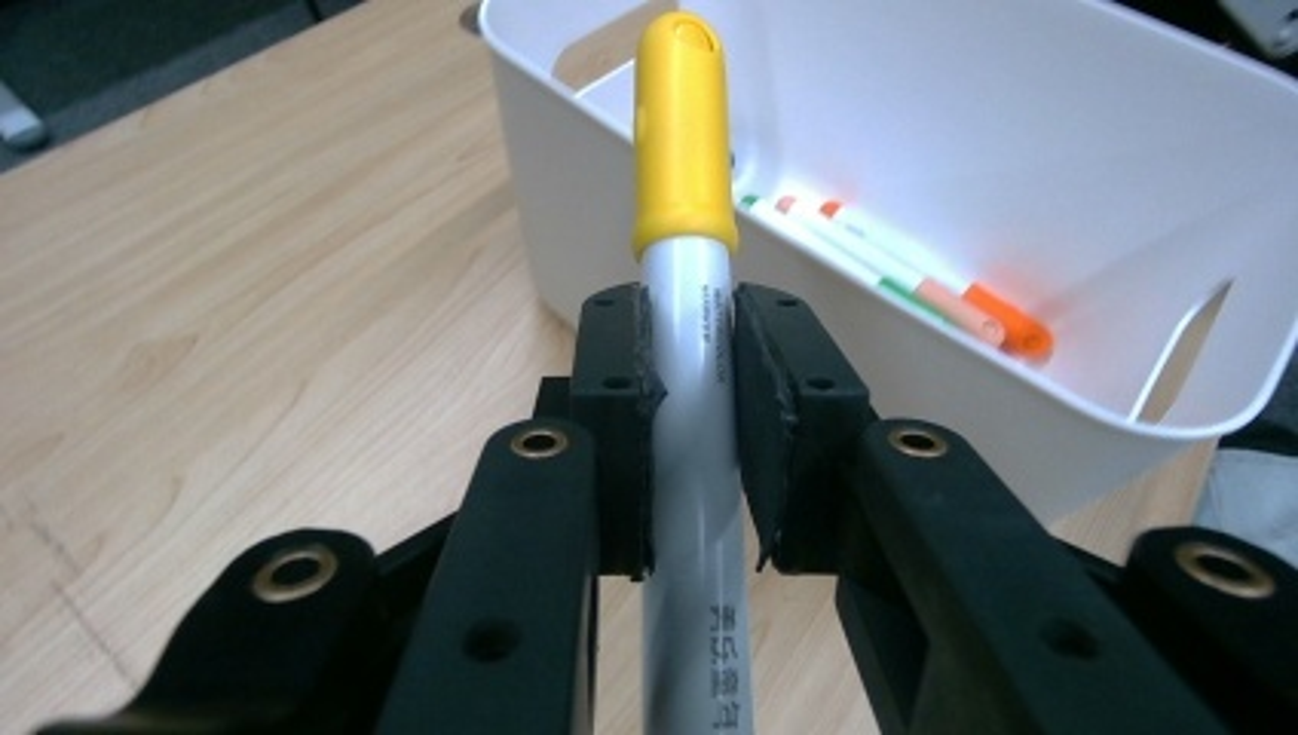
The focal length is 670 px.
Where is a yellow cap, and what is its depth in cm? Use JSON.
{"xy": [684, 120], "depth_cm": 12.7}
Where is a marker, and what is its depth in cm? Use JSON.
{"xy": [1030, 341], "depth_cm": 31.4}
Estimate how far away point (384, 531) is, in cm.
27.5
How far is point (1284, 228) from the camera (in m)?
0.209
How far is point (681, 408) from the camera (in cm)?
10.3
